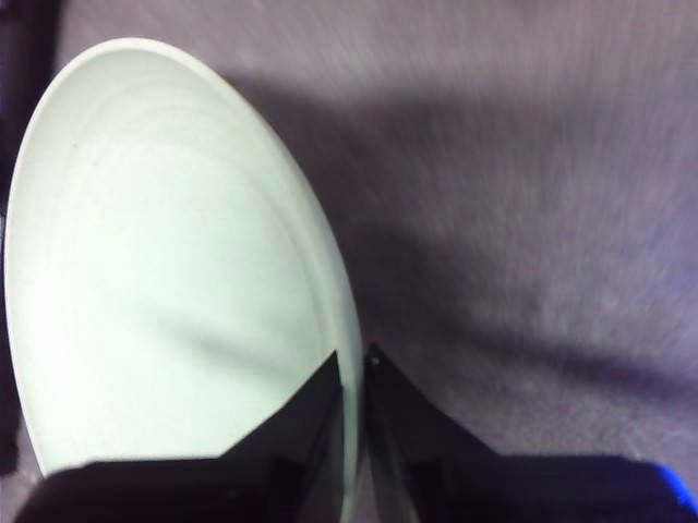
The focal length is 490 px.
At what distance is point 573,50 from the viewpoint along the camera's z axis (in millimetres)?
158

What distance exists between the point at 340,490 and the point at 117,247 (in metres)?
0.150

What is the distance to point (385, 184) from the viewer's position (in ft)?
0.618

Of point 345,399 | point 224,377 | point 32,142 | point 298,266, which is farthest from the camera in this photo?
point 32,142

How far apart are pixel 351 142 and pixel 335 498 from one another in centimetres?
13.5

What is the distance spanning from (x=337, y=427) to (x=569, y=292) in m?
0.094

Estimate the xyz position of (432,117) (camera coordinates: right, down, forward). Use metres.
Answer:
(0.027, -0.053, 0.180)

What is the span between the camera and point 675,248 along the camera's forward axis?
0.143m

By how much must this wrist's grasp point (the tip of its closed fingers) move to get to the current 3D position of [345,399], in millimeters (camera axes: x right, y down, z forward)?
(-3, 3, -24)

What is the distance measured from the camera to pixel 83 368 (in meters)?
0.225

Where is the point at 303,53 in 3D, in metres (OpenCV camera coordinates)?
(-0.022, -0.088, 0.209)

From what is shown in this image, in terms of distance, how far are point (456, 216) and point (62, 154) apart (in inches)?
6.42

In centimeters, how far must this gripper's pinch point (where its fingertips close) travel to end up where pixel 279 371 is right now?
4.5

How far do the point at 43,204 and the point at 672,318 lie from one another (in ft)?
0.806

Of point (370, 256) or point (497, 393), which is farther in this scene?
point (370, 256)

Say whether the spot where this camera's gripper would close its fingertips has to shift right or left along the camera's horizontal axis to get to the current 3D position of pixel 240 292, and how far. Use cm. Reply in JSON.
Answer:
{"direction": "left", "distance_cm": 4.1}

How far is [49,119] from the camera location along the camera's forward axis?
19.9cm

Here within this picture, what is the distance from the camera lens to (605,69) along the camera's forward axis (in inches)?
6.03

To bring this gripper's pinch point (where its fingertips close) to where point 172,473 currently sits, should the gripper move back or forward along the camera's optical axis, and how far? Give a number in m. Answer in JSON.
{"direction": "back", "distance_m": 0.077}

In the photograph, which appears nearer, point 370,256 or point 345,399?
point 345,399

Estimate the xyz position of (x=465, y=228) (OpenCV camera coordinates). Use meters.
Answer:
(0.038, -0.012, 0.173)

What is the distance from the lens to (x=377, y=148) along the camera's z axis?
0.623 feet

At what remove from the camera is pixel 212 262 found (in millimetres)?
181

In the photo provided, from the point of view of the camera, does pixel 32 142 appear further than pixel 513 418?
Yes

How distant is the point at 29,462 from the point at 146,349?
0.687 ft

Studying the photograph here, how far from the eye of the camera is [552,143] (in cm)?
16.0

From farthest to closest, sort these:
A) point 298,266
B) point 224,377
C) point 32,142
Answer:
point 32,142
point 224,377
point 298,266
